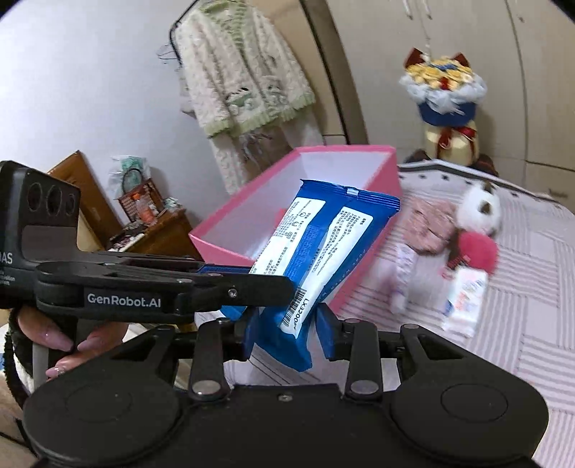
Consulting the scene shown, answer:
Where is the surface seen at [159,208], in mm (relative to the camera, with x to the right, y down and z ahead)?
(-637, -218, 1265)

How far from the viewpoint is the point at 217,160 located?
3.668 feet

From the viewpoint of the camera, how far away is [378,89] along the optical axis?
881 mm

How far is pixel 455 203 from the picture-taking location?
0.393 metres

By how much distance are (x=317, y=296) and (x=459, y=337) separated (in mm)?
213

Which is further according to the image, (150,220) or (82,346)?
(150,220)

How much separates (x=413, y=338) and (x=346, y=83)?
1381 millimetres

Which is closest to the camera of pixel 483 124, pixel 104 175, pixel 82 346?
pixel 82 346

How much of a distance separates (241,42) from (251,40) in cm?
4.7

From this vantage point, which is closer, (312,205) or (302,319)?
(302,319)

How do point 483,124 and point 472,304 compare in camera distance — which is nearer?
point 472,304

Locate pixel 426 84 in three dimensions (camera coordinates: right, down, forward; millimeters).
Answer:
(398, -461, 561)

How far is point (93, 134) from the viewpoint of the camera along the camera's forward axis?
3.603ft

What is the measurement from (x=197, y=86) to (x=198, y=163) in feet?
2.390

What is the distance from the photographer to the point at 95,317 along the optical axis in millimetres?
93

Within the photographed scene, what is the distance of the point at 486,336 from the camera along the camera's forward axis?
0.720 feet

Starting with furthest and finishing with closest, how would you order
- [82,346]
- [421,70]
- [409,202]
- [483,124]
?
[483,124] → [421,70] → [409,202] → [82,346]

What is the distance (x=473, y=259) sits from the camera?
273mm

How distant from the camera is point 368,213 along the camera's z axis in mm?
145

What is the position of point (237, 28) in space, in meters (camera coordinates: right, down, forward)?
(-0.199, -0.969, 0.857)

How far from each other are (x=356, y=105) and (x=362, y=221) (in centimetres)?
126.8

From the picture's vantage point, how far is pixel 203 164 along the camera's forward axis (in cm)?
160.6

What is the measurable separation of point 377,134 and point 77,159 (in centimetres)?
152.2
